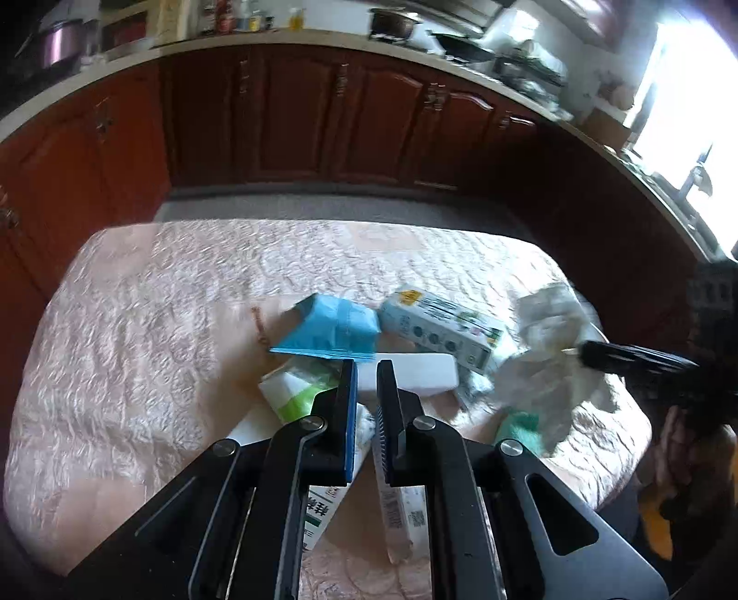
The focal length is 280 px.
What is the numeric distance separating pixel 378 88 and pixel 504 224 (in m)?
1.078

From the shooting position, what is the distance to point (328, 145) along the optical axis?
1.073 metres

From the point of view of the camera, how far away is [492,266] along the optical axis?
0.406 meters

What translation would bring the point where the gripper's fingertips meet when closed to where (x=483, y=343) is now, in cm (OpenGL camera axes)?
(10.2, 0.1, -10.0)

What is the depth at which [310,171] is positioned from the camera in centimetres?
116.0

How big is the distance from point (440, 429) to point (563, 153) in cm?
163.3

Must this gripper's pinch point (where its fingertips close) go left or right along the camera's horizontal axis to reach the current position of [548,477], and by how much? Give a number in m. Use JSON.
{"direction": "right", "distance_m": 0.049}

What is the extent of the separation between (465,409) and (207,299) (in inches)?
11.41

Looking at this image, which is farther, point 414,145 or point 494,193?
point 494,193

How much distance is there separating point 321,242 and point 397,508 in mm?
308

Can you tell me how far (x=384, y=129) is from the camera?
105.9 cm

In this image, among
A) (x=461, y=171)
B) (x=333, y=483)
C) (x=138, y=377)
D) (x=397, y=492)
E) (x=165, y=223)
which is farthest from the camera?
(x=461, y=171)

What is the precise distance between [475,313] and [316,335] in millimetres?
152

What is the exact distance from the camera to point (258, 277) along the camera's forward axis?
307 millimetres

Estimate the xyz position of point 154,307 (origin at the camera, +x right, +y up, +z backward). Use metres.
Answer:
(-0.231, -0.003, -0.250)

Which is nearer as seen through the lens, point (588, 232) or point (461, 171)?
point (588, 232)

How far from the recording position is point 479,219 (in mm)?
1483

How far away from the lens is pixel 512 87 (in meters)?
1.182

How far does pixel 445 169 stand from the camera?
129.2cm

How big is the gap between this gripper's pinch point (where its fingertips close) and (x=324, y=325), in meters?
0.089

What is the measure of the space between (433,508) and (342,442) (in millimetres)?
34

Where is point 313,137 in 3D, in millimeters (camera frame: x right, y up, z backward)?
(-213, 688, -1024)

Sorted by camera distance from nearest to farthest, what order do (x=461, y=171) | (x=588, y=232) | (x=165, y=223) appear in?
(x=165, y=223) → (x=588, y=232) → (x=461, y=171)

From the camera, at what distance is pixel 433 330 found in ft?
0.837

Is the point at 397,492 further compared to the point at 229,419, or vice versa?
the point at 229,419

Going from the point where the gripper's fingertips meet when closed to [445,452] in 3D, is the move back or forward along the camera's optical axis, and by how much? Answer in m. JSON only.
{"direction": "back", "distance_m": 0.063}

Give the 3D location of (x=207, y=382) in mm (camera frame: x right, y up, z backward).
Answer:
(-143, -71, -223)
